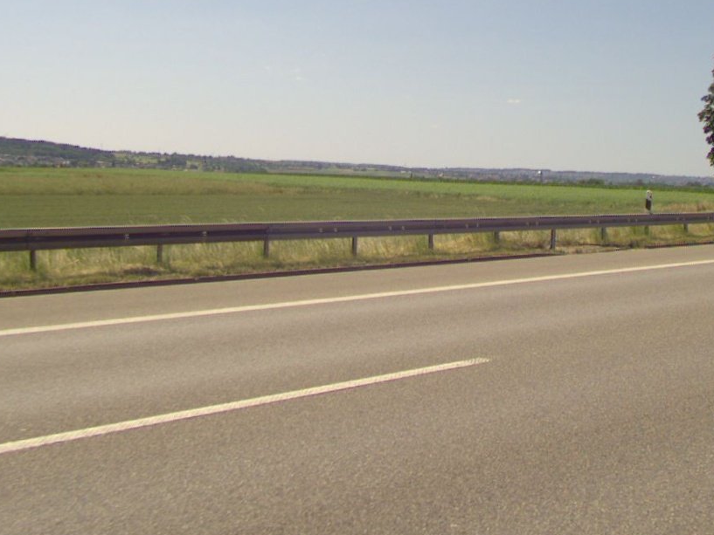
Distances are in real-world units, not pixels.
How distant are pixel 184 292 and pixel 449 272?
477cm

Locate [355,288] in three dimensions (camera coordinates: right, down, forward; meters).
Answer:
(-0.02, 0.28, 12.41)

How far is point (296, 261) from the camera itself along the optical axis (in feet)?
48.4

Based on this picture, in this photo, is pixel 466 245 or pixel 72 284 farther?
pixel 466 245

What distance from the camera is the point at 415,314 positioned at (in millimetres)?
9939

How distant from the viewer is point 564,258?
17525 millimetres

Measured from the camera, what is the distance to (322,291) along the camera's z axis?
12154mm

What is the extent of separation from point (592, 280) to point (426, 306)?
4050 mm

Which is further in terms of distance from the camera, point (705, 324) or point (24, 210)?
point (24, 210)

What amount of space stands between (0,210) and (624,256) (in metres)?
38.6

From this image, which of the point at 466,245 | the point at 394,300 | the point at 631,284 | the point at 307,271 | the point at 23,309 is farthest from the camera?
the point at 466,245

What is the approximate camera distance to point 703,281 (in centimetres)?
1354

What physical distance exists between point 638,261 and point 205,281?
8.75 metres

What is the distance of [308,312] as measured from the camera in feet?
33.8

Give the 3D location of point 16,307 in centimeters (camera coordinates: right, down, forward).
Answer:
(-406, 45, 1049)

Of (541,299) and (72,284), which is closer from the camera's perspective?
(541,299)

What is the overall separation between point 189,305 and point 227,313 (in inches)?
31.8

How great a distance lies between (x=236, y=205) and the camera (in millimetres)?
57551

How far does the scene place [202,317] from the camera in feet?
31.7

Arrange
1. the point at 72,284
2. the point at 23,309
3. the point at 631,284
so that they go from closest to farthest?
the point at 23,309 < the point at 72,284 < the point at 631,284

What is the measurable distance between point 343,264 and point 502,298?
4.29 m

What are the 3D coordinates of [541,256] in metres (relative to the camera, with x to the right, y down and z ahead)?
(3.87, -0.24, 18.13)

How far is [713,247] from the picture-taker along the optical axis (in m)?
20.7
